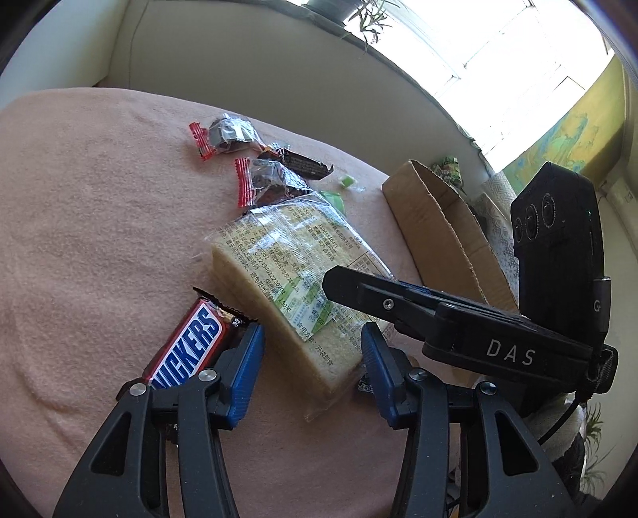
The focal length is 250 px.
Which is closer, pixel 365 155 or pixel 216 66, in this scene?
pixel 216 66

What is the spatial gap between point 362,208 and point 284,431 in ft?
0.781

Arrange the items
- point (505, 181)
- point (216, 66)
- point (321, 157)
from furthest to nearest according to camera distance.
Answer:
1. point (505, 181)
2. point (216, 66)
3. point (321, 157)

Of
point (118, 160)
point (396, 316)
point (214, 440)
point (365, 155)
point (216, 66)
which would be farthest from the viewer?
point (365, 155)

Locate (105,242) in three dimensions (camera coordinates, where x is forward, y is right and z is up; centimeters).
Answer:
(10.7, -12.6, 1.4)

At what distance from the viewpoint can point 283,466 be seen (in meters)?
0.099

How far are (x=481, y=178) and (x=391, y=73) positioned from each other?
0.753m

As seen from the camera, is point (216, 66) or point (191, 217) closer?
point (191, 217)

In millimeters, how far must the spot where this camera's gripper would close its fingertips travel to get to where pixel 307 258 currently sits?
39

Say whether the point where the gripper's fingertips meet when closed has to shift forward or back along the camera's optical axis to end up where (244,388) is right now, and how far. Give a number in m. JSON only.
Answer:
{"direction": "back", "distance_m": 0.050}

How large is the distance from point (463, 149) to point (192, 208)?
1061 mm

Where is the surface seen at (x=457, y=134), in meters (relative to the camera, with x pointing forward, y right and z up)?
(0.736, 0.553, 0.508)

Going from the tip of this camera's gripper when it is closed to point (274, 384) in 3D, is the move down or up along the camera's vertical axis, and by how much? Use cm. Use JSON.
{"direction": "down", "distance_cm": 3.2}

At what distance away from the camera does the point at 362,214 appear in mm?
267

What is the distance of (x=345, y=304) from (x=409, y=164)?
244mm

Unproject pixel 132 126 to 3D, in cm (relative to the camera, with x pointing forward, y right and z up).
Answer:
(15.5, -17.0, 12.9)

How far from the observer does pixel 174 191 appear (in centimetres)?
15.4

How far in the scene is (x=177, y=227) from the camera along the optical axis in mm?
142

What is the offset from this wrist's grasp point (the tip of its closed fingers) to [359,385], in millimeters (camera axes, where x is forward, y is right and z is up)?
(16, 30, -45)

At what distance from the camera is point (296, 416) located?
12.0 cm

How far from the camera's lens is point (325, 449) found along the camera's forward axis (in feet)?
0.378

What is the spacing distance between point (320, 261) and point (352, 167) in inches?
8.85

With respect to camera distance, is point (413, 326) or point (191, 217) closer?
point (413, 326)

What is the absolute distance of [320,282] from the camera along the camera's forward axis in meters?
0.134

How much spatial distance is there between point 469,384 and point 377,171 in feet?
1.076

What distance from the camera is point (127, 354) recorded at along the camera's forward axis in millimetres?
88

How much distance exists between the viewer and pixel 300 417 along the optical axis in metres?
0.121
